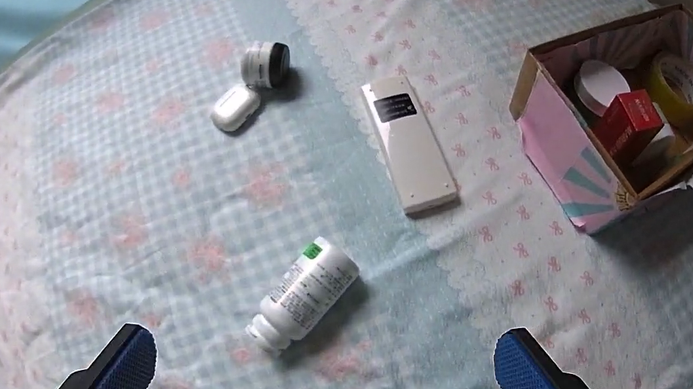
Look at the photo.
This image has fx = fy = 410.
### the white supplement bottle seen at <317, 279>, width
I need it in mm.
46 mm

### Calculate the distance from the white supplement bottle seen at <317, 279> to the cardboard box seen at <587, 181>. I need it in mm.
261 mm

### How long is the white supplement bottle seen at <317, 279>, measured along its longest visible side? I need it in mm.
106 mm

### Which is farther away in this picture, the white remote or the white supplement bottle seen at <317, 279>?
The white remote

